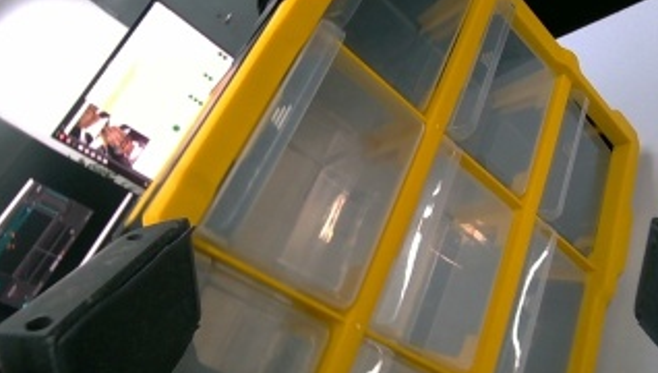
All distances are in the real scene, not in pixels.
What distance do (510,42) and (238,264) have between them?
0.249 meters

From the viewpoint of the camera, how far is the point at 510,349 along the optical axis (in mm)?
260

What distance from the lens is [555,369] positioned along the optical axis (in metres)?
0.293

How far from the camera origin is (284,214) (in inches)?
8.14

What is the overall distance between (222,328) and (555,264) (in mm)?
240

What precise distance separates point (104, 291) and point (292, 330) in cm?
14.6

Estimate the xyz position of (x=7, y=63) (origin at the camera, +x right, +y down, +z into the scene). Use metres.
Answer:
(-2.327, -0.890, 3.514)

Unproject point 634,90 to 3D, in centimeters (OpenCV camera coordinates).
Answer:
(29.8, -9.5, 41.6)

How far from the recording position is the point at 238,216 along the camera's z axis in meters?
0.183

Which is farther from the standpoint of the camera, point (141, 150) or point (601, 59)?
point (141, 150)

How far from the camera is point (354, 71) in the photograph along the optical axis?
0.782 feet

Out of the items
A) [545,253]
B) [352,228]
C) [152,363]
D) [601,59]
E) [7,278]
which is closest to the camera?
[152,363]

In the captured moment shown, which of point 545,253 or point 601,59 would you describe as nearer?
point 545,253

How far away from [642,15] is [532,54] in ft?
0.803

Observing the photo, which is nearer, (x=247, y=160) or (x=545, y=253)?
(x=247, y=160)

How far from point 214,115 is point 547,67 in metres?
0.262

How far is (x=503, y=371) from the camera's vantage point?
25.5 centimetres

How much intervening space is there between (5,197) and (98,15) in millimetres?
2627

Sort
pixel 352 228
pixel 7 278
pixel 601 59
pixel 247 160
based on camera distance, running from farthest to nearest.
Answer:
1. pixel 7 278
2. pixel 601 59
3. pixel 352 228
4. pixel 247 160

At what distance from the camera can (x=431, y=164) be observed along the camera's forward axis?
25.0 centimetres

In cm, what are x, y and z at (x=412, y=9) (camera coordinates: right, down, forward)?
(5.1, -10.7, 27.4)

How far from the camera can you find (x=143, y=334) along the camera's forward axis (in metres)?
0.074

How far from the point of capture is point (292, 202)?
21.0 centimetres
